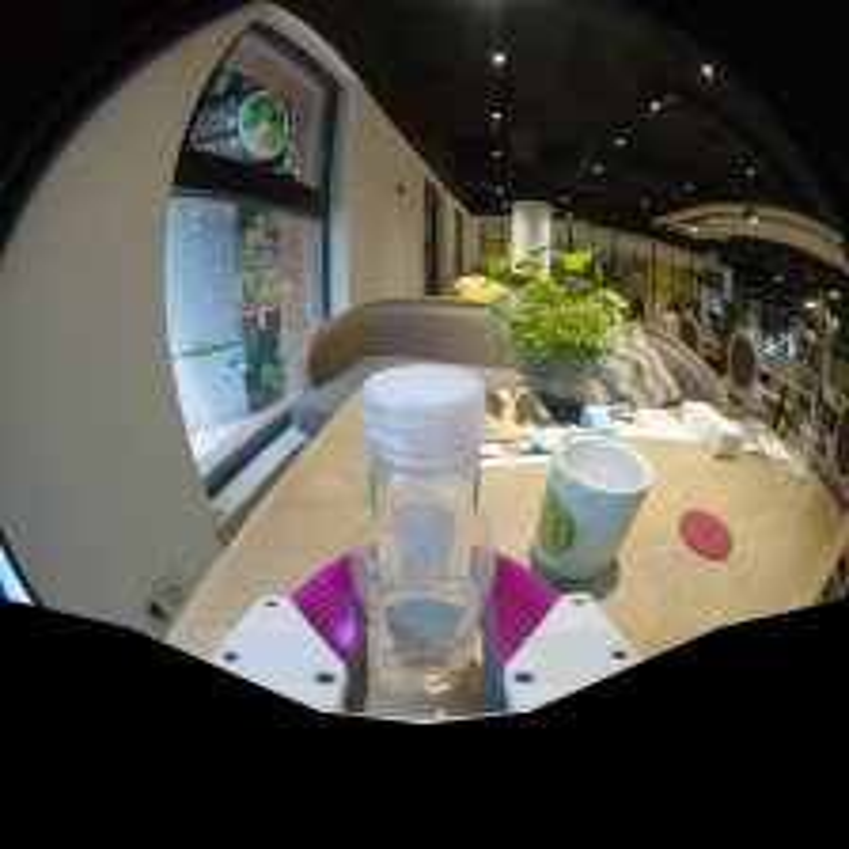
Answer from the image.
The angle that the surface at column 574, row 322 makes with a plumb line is 25°.
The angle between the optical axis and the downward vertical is 65°.
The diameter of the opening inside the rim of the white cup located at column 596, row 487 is 3.2 inches.
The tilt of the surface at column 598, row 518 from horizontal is 88°.
